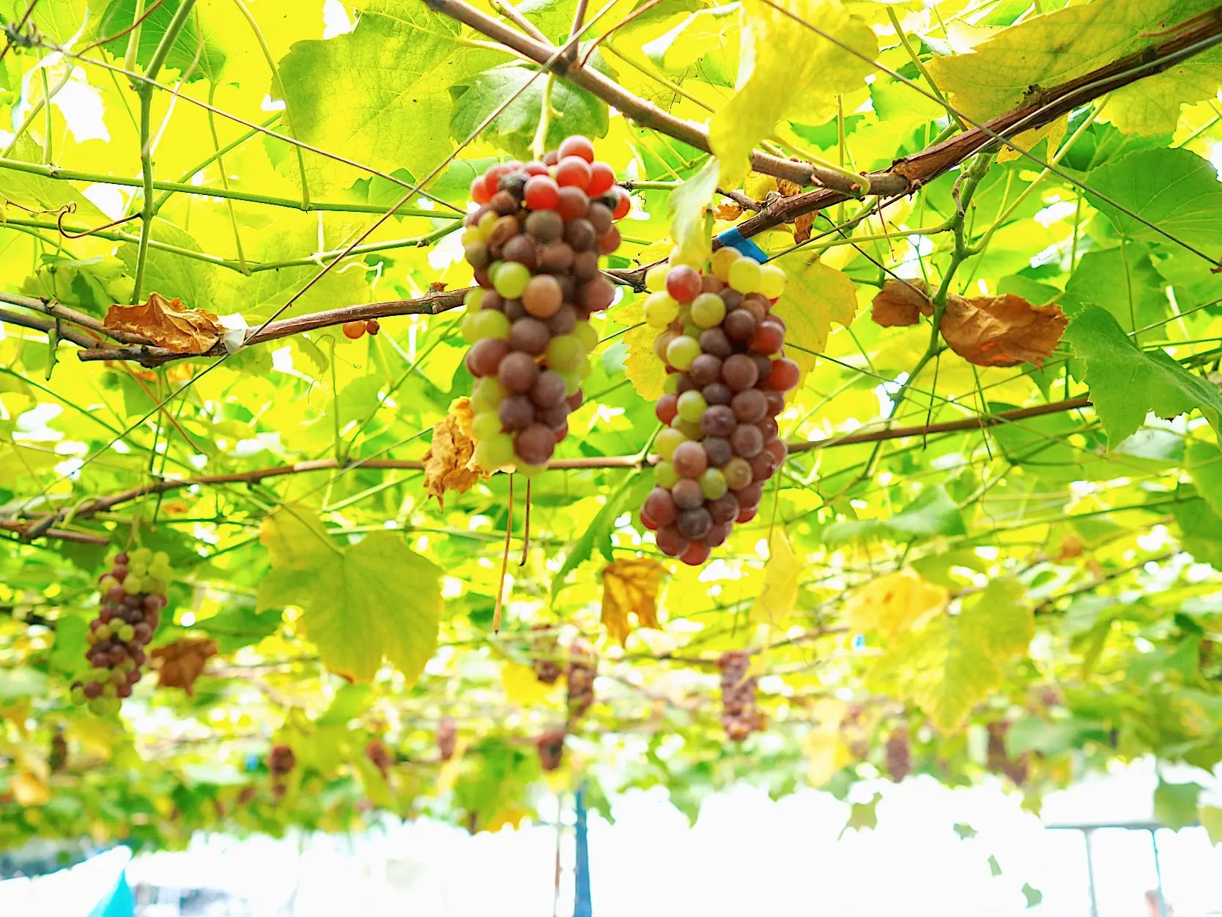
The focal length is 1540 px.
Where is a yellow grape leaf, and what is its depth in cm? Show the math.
Pixel: (957, 655)
Edges: (898, 697), (1026, 604)
Apparent size = √((1026 - 898)² + (697 - 604)²) = 158 px
Real size ≈ 14.4 cm
Depth = focal length × real size / apparent size = 1540 × 14.4 / 158 = 140.4 cm
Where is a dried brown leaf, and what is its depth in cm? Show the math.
Pixel: (1002, 329)
Edges: (942, 325), (1063, 333)
Apparent size = √((1063 - 942)² + (333 - 325)²) = 121 px
Real size ≈ 6.8 cm
Depth = focal length × real size / apparent size = 1540 × 6.8 / 121 = 86.5 cm
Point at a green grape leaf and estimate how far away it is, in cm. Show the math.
Pixel: (353, 594)
Edges: (261, 534), (434, 649)
Apparent size = √((434 - 261)² + (649 - 534)²) = 208 px
Real size ≈ 15.1 cm
Depth = focal length × real size / apparent size = 1540 × 15.1 / 208 = 111.8 cm
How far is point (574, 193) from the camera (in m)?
0.588
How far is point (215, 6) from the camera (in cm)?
87.7
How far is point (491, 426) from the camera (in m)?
0.588
